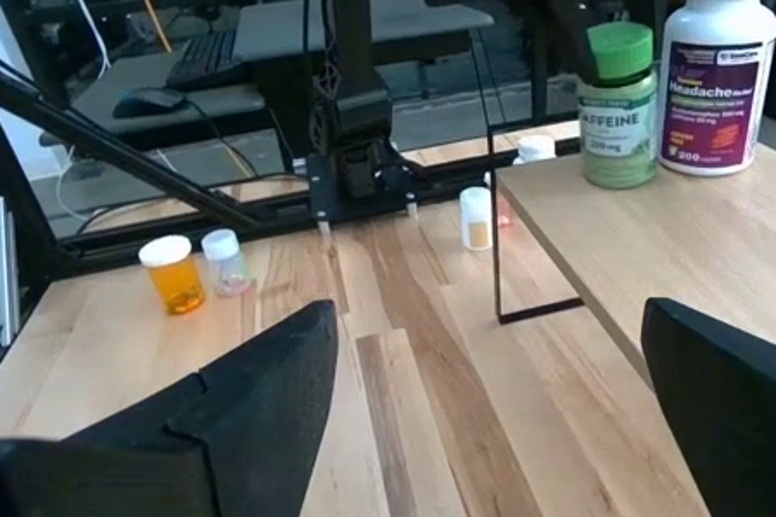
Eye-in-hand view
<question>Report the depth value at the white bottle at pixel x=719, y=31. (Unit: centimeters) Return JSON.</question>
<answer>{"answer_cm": 33.8}</answer>
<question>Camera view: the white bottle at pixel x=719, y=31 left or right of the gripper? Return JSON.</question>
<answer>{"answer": "right"}</answer>
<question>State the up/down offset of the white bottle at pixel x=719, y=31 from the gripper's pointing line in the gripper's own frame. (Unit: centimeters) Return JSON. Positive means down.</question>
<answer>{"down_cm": -4.8}</answer>
